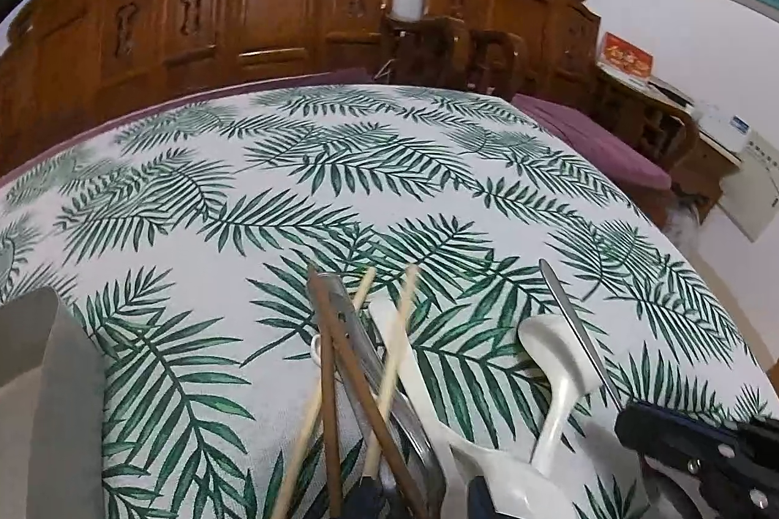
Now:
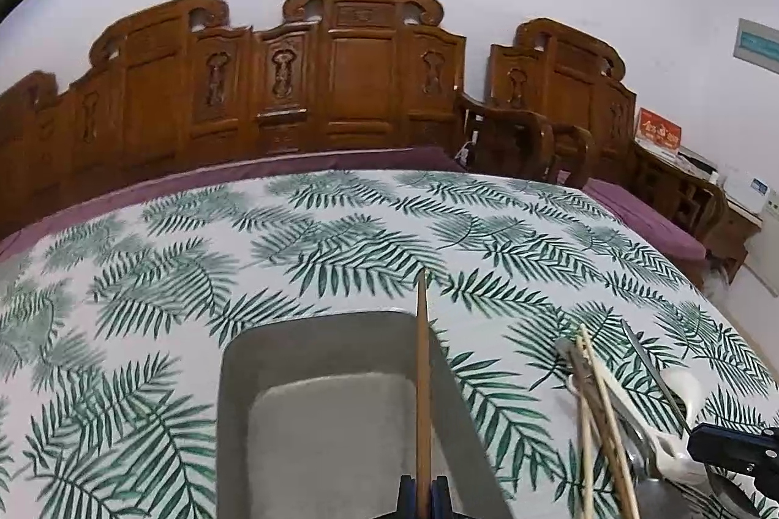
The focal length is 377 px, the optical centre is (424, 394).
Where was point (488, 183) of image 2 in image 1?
[370, 92]
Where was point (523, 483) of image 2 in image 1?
out of view
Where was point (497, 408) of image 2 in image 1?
[188, 397]
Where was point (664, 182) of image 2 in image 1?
[628, 107]
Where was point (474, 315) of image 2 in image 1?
[226, 254]
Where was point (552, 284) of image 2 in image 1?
[379, 196]
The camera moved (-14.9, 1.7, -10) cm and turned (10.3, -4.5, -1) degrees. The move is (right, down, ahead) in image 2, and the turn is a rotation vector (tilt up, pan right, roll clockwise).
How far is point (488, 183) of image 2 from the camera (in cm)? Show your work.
Same point in image 1: (370, 92)
Lens distortion: too large to triangulate
Depth ≈ 58.6 cm
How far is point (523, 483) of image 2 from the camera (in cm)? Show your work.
Same point in image 1: out of view, so can't triangulate
Depth ≈ 22.1 cm
